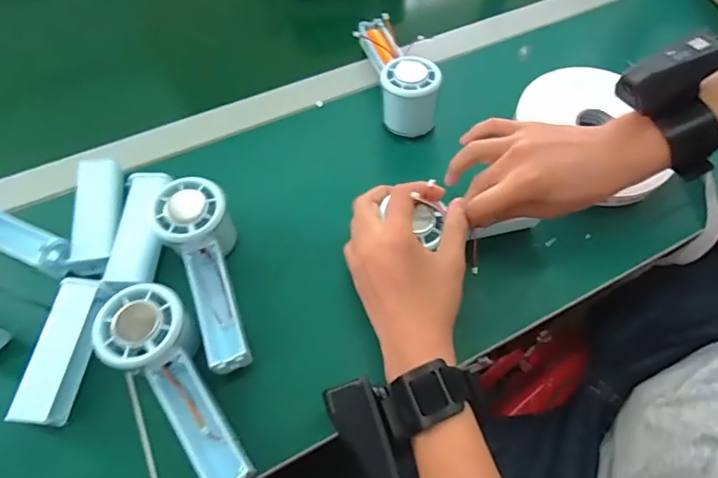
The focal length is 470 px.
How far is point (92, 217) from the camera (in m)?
0.393
